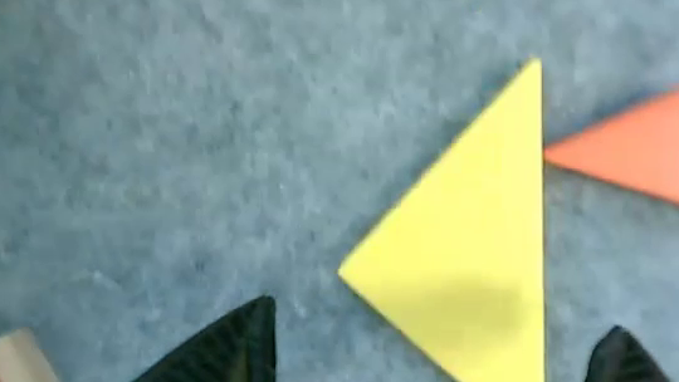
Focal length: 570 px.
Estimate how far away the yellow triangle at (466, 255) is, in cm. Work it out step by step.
Real size ≈ 4.8 cm
Endpoints: (346, 257), (543, 255)
Size in the image = √((543 − 346)² + (257 − 255)²) = 197 px
Depth = focal length × real size / size in the image = 570 × 4.8 / 197 = 13.9 cm
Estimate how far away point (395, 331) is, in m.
0.153
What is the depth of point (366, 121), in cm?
14.6
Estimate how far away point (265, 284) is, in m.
0.157
